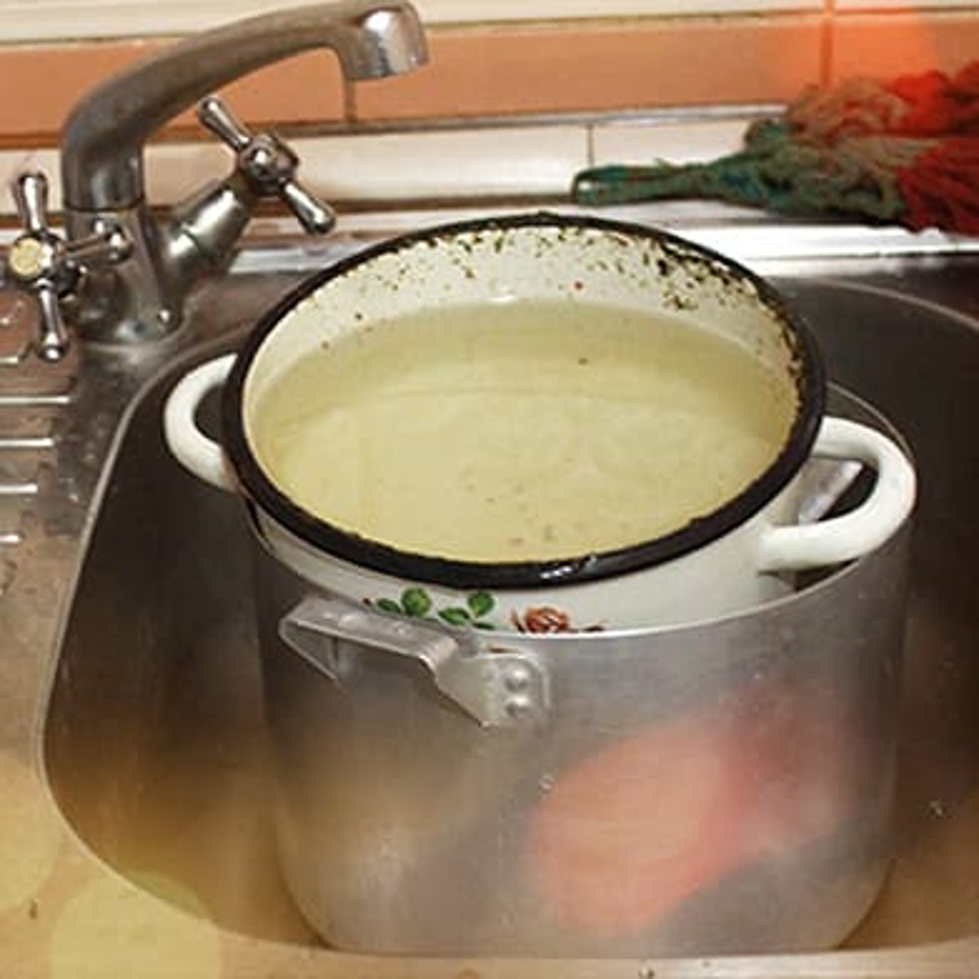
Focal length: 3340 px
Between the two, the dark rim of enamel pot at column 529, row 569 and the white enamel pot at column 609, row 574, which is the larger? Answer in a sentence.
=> Between the dark rim of enamel pot at column 529, row 569 and the white enamel pot at column 609, row 574, the one that would be longer end to end is the white enamel pot.
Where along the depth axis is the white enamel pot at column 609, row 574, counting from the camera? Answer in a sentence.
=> The estimated depth of the white enamel pot at column 609, row 574 from the camera is 127 centimetres.
